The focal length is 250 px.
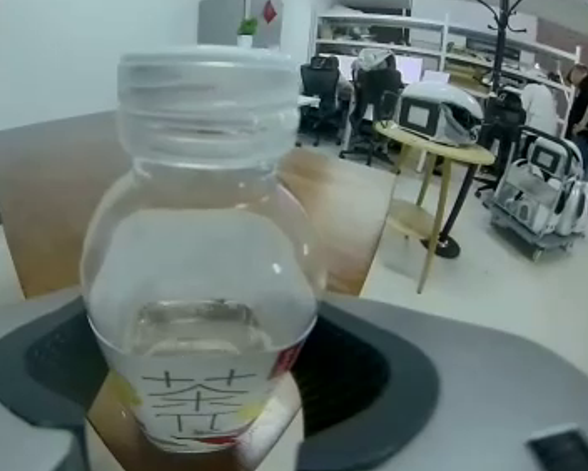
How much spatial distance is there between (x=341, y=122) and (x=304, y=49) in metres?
1.387

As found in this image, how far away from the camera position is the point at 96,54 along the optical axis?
38.49 inches

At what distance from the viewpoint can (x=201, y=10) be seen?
145.8 cm

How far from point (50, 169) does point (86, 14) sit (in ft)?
4.838

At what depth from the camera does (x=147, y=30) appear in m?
1.197

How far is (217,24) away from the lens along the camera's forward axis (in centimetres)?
148.1

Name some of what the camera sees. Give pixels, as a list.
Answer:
- clear drink bottle [197, 244]

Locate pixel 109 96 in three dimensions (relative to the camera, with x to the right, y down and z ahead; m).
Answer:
(-1.215, -0.914, 1.211)

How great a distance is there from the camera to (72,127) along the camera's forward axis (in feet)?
1.760

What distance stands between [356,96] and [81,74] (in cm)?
251.2

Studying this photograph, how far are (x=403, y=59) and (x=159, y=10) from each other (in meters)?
3.046

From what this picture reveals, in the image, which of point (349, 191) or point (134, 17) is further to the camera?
point (134, 17)

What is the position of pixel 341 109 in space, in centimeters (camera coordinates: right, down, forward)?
(72.9, -166.1, 327.4)

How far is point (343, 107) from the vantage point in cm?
327.1

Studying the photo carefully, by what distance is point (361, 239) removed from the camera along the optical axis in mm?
366

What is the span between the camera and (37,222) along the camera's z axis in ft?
0.717

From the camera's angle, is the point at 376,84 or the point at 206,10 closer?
the point at 206,10

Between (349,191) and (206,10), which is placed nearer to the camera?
(349,191)
